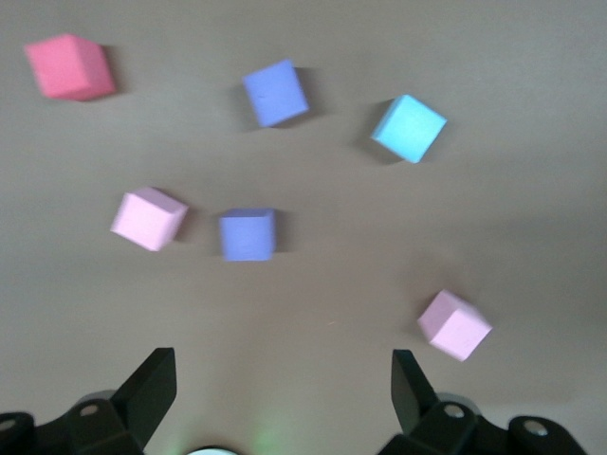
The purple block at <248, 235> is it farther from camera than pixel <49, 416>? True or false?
false
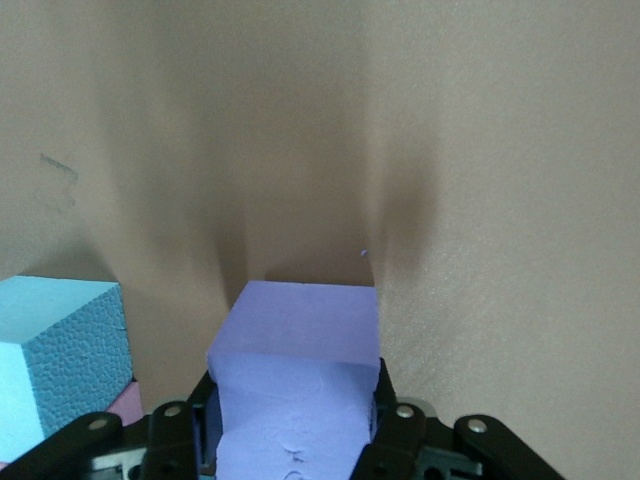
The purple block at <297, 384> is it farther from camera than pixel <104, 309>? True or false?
false
